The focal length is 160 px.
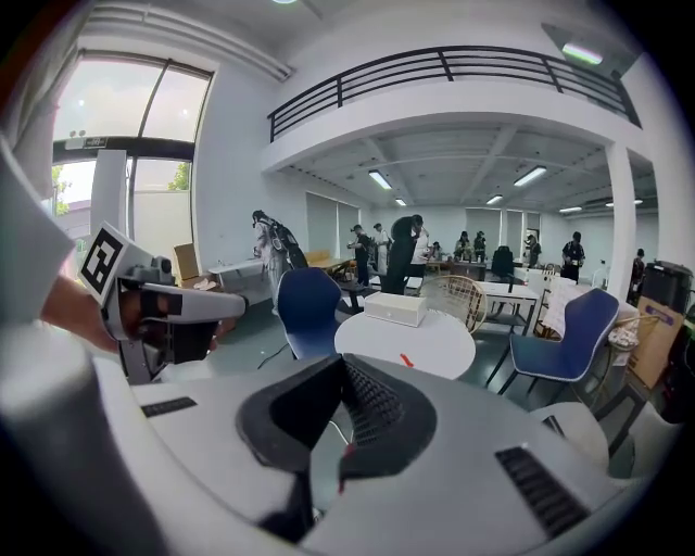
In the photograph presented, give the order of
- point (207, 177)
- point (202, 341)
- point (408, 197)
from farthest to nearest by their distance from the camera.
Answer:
point (408, 197) → point (207, 177) → point (202, 341)

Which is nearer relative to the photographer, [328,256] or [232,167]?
[232,167]

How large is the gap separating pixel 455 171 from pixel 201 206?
4.900 meters

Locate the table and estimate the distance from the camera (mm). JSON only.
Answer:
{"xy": [434, 346], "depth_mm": 459}

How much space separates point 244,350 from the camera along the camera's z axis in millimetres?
1411

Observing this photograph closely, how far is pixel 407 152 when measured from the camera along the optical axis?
247.5 centimetres

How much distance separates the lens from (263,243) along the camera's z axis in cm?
203.7

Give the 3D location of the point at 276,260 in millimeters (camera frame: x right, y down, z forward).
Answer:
(-906, -199, 2005)

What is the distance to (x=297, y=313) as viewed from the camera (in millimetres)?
1010

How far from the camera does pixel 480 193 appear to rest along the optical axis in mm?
3926

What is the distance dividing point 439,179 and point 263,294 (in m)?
4.874

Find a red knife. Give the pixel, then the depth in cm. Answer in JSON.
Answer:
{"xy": [405, 359], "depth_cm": 42.4}

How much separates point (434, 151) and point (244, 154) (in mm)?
3344

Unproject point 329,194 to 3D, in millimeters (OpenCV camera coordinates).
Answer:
(-492, -2307, 4389)

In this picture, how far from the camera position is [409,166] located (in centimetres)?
306.5

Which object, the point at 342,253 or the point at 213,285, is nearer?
the point at 213,285

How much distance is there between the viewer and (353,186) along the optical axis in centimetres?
452.4

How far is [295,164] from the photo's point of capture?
2992mm

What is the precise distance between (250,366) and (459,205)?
6.527 m
